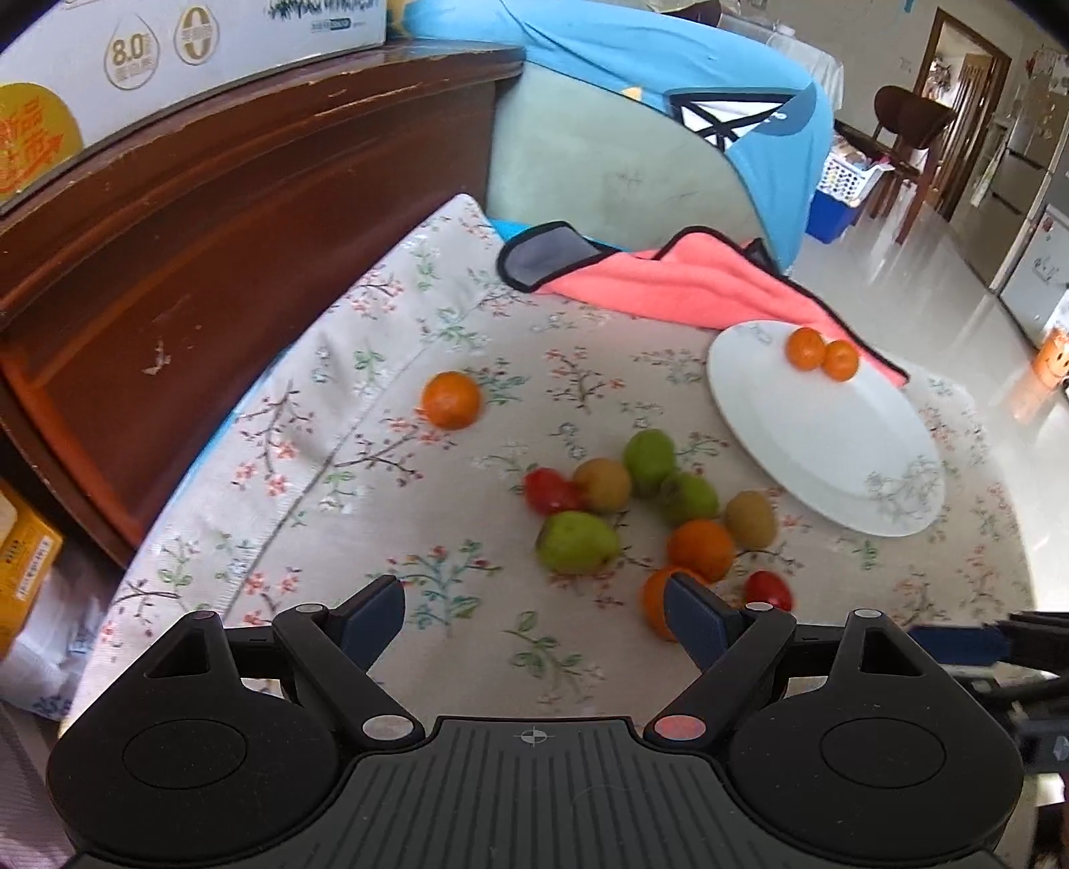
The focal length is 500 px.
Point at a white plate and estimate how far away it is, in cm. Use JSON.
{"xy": [852, 450], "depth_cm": 29.7}
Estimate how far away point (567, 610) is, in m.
0.21
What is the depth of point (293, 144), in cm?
18.9
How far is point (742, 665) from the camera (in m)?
0.07
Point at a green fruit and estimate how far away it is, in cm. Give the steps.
Position in the image: (573, 541)
Edge pixels: (536, 542), (618, 542)
Size in pixels = 618 - 536 = 82 px
Real size ≈ 3.6 cm
Depth = focal length * real size / size in pixels = 500 * 3.6 / 82 = 22.0 cm
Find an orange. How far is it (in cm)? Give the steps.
Position in the image: (451, 402)
Edge pixels: (421, 400), (481, 400)
Size in pixels = 481 - 421 = 60 px
Real size ≈ 3.1 cm
Depth = focal length * real size / size in pixels = 500 * 3.1 / 60 = 25.8 cm
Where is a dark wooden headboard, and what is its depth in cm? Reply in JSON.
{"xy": [184, 255], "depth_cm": 16.2}
